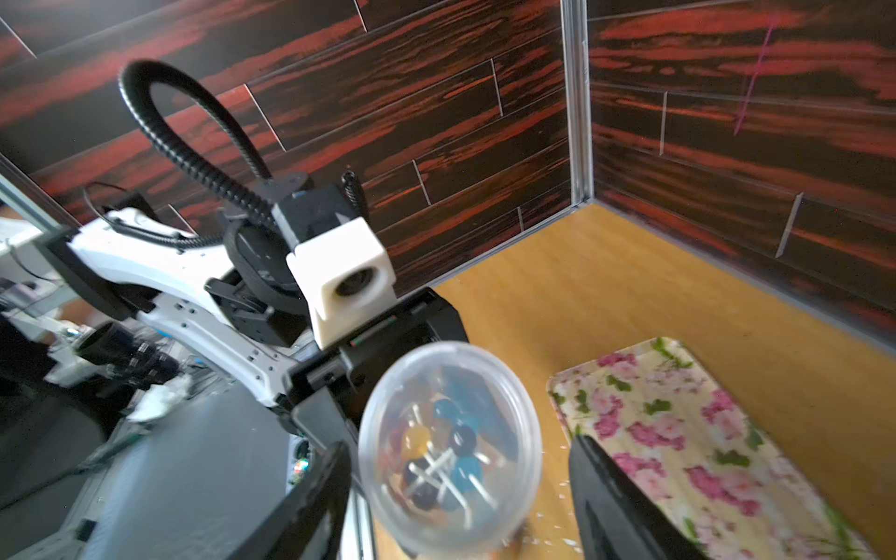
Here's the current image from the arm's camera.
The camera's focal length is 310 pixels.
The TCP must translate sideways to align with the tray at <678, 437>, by 29 centimeters to the right.
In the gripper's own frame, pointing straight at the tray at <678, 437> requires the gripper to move down.
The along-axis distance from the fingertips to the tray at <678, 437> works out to 22 centimeters.
